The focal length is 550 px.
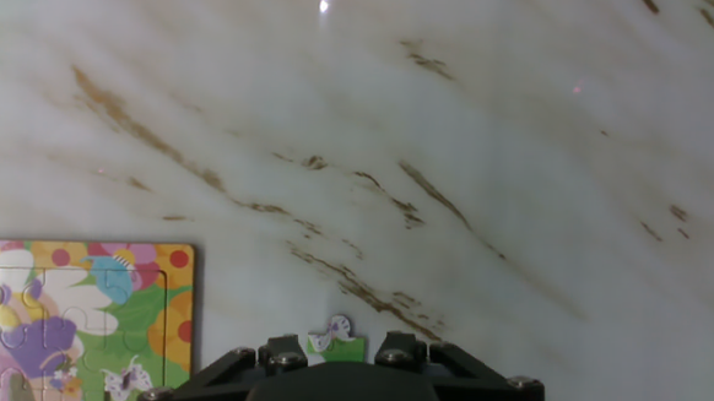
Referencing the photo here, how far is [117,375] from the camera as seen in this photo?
0.276 m

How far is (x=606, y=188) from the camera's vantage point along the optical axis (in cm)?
28.1

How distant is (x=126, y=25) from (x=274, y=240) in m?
0.131

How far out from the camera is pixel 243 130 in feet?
0.915

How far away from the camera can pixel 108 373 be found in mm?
276

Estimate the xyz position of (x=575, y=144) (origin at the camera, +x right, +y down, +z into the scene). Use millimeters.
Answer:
(110, -28, 280)

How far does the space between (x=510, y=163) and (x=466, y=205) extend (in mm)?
31

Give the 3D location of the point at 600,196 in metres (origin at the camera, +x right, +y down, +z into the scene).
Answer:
(0.122, -0.002, 0.281)

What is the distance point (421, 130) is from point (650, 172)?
4.60 inches

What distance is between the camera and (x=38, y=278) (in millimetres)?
275

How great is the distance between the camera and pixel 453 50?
0.279 m

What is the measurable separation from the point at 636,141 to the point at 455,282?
115 mm

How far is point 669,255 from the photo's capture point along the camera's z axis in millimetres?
282

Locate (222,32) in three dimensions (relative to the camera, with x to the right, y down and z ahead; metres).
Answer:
(-0.068, -0.085, 0.278)

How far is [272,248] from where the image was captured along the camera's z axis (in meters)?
0.280

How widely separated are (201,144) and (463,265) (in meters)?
0.146

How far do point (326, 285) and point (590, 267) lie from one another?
0.133 meters

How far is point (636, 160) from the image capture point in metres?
0.281
